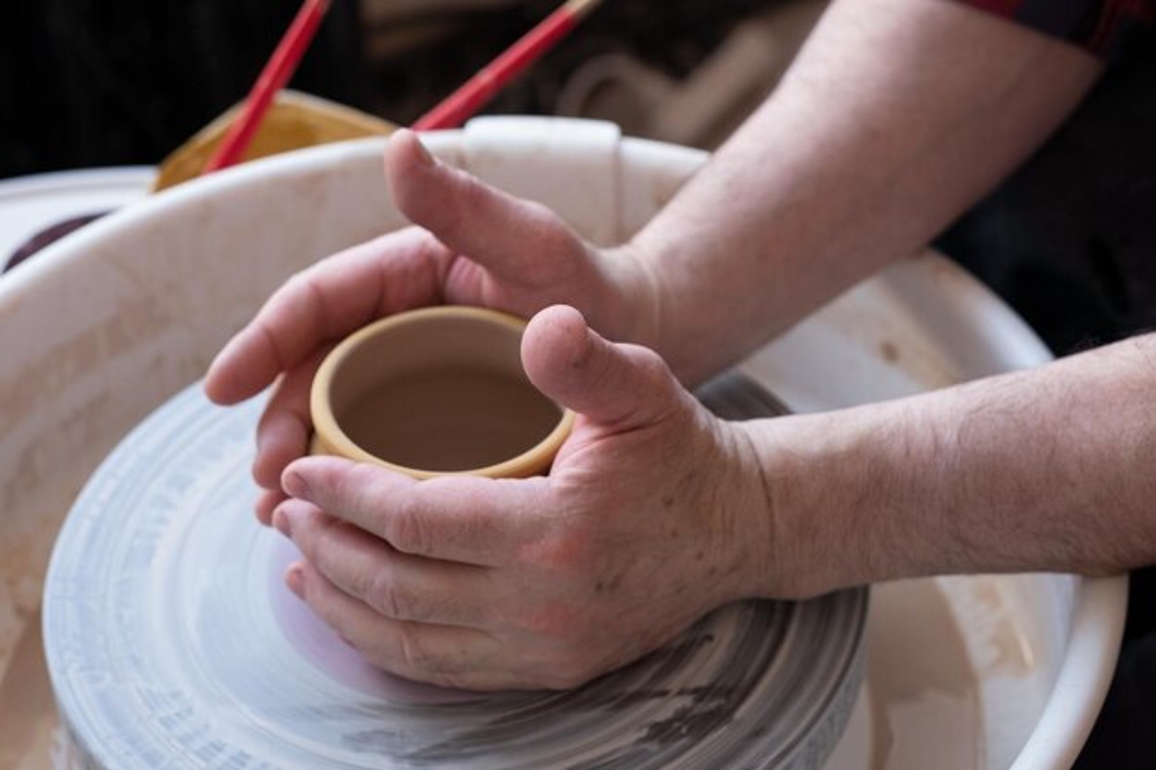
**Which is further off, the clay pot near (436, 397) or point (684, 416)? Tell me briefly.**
The clay pot near (436, 397) is farther.

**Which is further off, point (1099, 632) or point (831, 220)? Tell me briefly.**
Point (831, 220) is farther.

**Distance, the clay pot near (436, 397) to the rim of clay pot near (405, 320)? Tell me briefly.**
Roughly 42 millimetres.

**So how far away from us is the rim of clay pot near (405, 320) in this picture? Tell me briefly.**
That's 787 millimetres.

